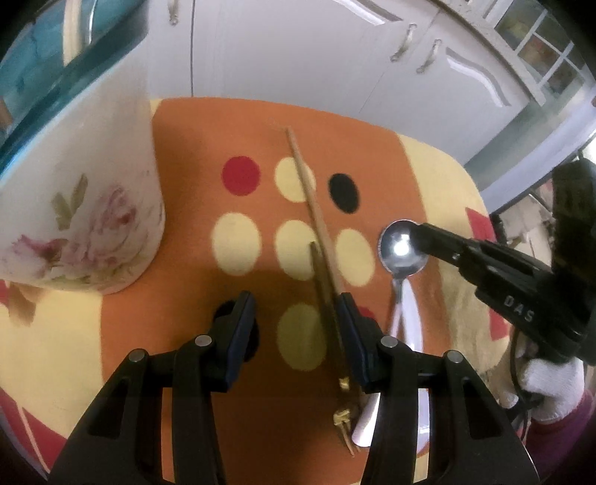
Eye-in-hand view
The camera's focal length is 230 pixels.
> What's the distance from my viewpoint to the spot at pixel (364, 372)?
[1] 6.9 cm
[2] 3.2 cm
1
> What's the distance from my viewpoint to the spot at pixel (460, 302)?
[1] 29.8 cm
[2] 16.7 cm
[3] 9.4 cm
2
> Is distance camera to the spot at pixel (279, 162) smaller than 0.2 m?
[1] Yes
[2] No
1
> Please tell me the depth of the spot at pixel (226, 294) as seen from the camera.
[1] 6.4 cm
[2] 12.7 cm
2
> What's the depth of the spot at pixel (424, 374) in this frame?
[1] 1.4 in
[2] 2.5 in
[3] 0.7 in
2
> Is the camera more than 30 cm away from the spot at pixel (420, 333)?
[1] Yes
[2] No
2
